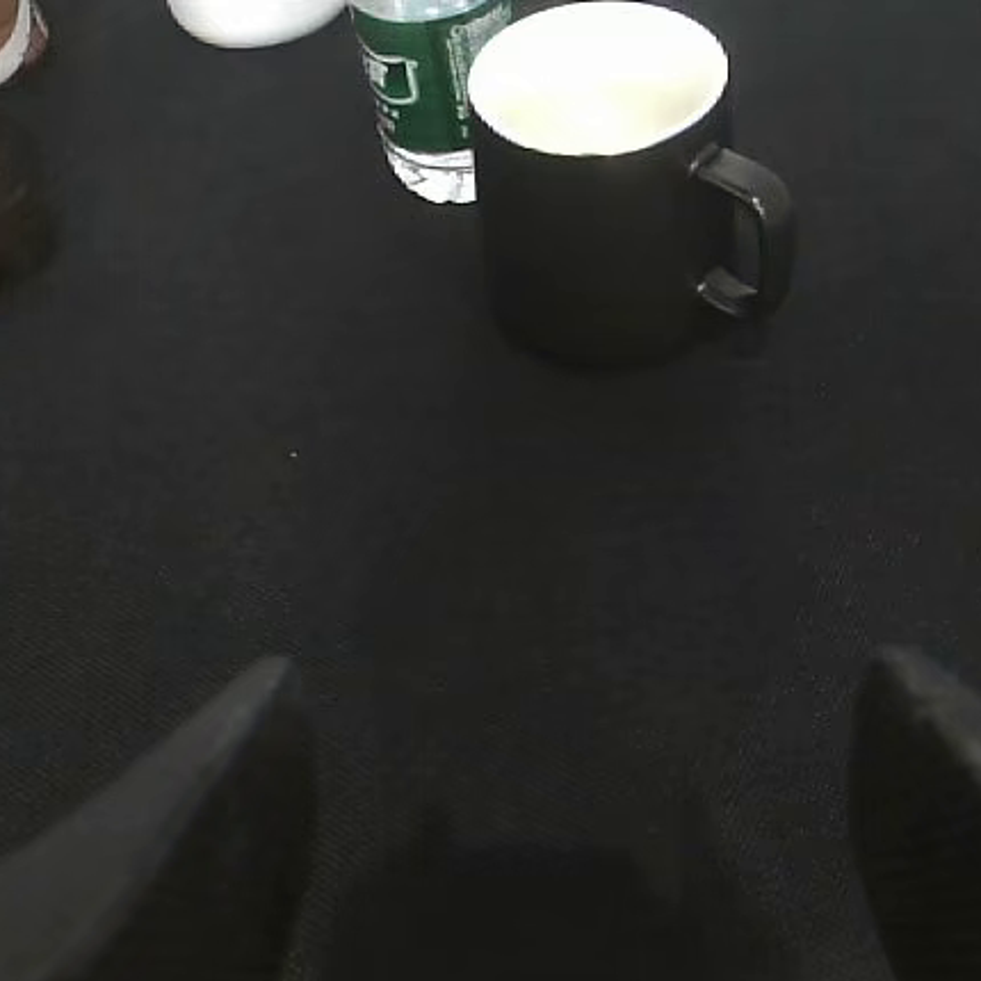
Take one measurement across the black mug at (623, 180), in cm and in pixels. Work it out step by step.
True size ≈ 7.3 cm
Edges: (477, 199), (762, 164)
Size in the image = sqrt((762 - 477)^2 + (199 - 164)^2) = 287 px
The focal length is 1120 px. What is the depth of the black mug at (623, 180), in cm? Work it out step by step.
Depth = focal length * true size / size in the image = 1120 * 7.3 / 287 = 28.5 cm
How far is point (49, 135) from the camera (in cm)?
41.7
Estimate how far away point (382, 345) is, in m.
0.330
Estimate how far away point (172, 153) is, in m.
0.405
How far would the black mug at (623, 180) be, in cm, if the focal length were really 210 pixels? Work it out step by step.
Depth = focal length * true size / size in the image = 210 * 7.3 / 287 = 5.3 cm
